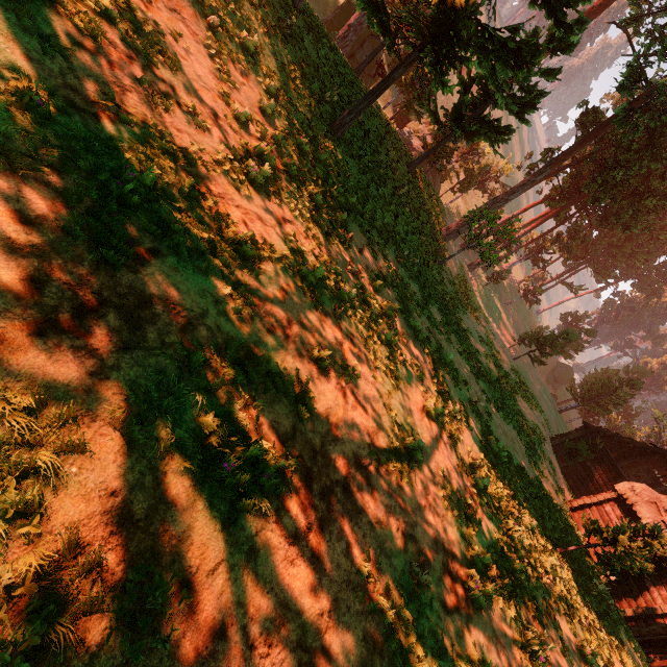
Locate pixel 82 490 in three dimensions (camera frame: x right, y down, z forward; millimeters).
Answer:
(-2123, 1328, 2824)

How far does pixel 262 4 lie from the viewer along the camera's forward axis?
12.5 meters

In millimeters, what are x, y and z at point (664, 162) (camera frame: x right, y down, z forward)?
(25890, -13414, 26094)

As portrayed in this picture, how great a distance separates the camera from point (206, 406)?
4.26 metres

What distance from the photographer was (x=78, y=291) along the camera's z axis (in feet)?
12.1

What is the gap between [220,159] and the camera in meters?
7.91

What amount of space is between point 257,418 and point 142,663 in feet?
8.72

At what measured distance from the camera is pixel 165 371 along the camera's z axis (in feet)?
13.4

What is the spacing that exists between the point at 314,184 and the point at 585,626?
17.6 meters

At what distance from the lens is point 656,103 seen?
22484mm

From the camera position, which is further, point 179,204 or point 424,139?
point 424,139

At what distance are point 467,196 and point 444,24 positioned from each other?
52.3 m

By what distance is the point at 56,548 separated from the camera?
252 cm

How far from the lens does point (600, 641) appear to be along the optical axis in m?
11.3

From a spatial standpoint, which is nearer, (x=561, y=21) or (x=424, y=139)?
(x=561, y=21)

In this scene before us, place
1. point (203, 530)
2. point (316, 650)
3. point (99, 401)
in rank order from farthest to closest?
point (316, 650)
point (203, 530)
point (99, 401)

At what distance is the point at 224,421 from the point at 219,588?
1789 millimetres

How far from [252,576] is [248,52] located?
46.9 ft

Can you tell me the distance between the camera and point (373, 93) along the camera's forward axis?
46.3 ft

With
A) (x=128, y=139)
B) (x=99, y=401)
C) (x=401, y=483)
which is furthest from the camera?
(x=401, y=483)

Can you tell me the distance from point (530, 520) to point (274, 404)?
1257 centimetres

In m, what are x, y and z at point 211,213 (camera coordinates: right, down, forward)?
(-2.42, -2.38, 6.60)

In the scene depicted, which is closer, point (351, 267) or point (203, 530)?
point (203, 530)
